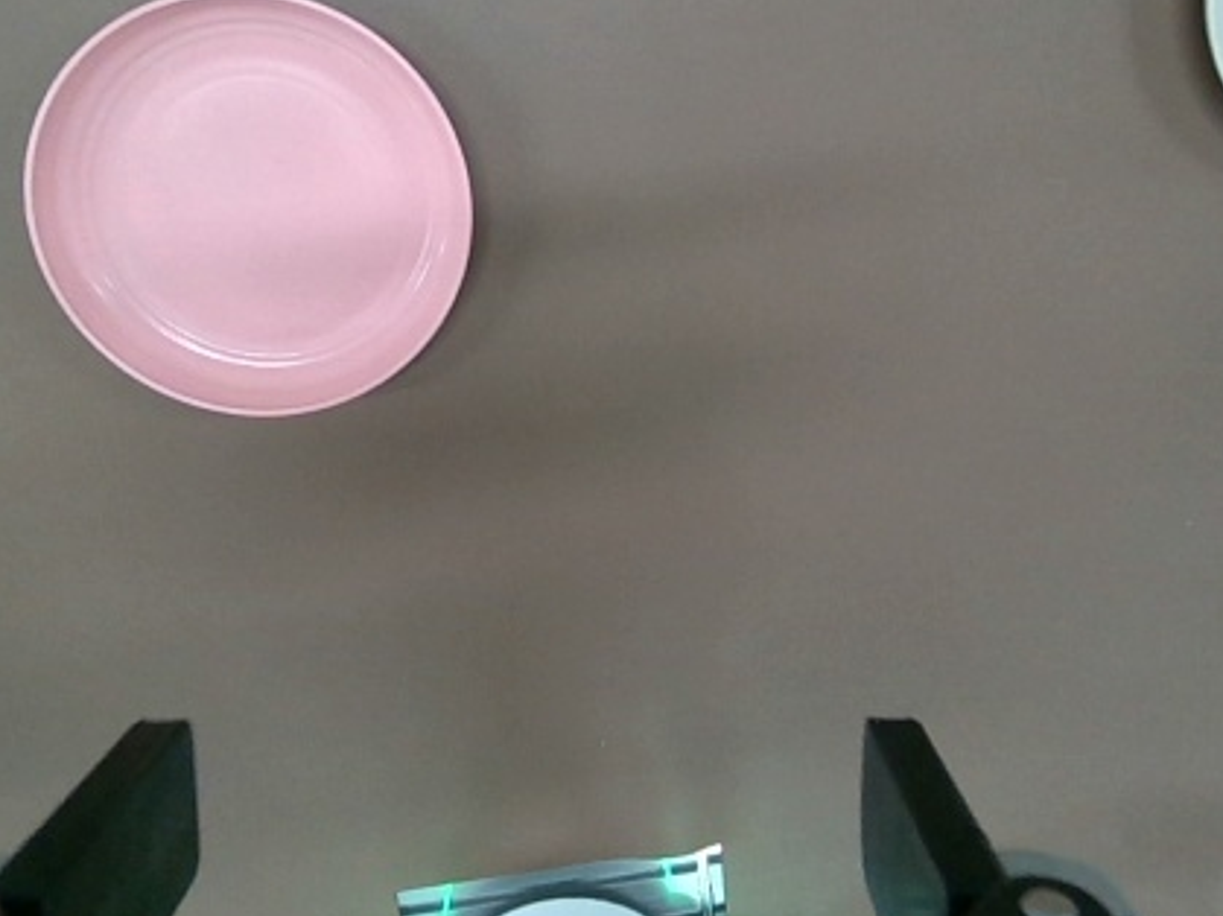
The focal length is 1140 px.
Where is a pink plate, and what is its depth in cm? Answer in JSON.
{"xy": [249, 193], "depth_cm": 53.1}
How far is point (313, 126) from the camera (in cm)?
52.4
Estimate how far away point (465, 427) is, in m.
0.579
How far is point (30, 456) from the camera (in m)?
0.564
